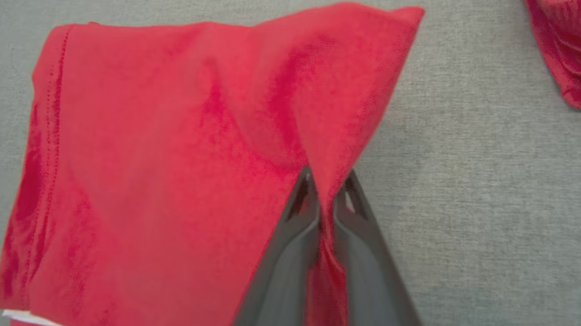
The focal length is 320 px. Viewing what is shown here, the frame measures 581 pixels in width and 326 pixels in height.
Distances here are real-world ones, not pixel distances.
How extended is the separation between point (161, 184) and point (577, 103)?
0.192 m

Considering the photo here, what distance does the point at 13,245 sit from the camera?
173mm

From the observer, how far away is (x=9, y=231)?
0.175m

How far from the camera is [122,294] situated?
0.150 m

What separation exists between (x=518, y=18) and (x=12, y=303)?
0.992ft

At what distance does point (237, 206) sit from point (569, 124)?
155 millimetres

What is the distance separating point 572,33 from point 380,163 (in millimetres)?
105

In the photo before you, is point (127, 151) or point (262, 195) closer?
point (262, 195)

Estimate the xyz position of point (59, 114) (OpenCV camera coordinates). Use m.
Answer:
(-0.128, -0.027, 0.182)

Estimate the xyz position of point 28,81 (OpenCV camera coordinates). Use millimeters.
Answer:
(-202, -63, 250)

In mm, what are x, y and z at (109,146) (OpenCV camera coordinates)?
(-91, -9, 165)

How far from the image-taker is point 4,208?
0.718 feet

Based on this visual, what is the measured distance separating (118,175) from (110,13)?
0.163 metres

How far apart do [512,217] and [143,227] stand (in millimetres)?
164

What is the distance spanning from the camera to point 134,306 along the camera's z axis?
146mm

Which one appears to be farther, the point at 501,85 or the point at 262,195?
the point at 501,85

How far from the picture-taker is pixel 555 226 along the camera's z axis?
0.419 feet

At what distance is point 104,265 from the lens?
0.515ft

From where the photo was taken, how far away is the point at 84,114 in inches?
6.91

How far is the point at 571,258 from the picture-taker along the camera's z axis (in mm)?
123
